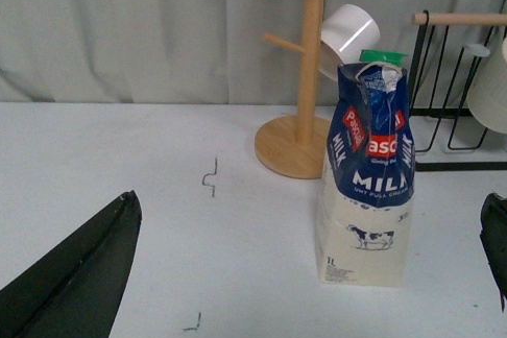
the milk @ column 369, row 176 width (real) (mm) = 77
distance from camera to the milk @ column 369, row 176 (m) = 0.29
